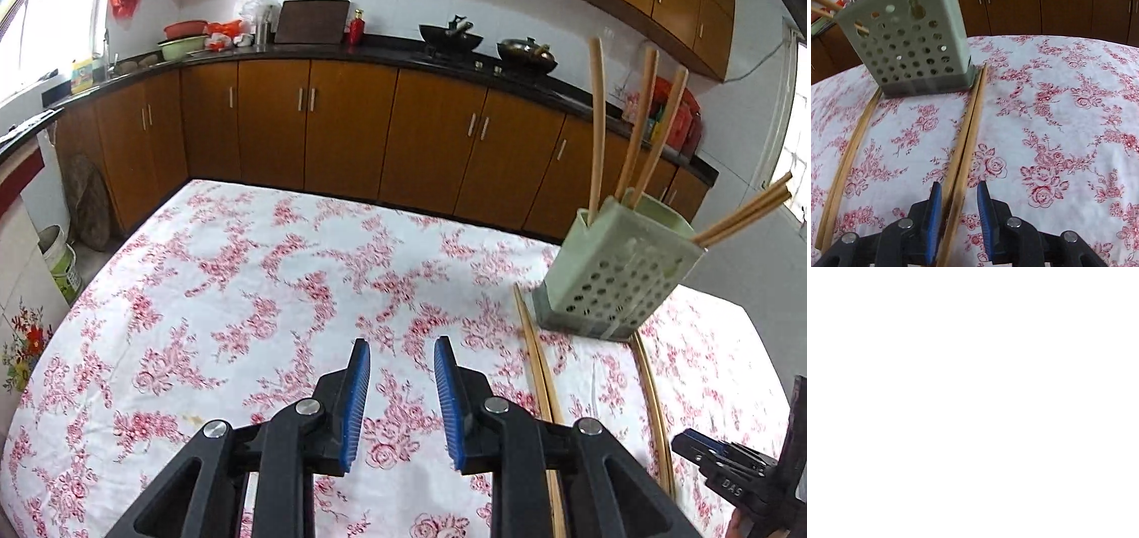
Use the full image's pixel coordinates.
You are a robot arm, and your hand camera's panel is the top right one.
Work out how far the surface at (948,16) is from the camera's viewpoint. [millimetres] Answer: 146 mm.
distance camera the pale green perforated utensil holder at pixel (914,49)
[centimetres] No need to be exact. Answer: 18 cm.
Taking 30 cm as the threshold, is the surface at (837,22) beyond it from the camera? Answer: No.
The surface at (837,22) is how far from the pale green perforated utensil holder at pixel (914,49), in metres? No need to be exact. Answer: 0.10 m.
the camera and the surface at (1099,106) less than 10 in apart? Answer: Yes.
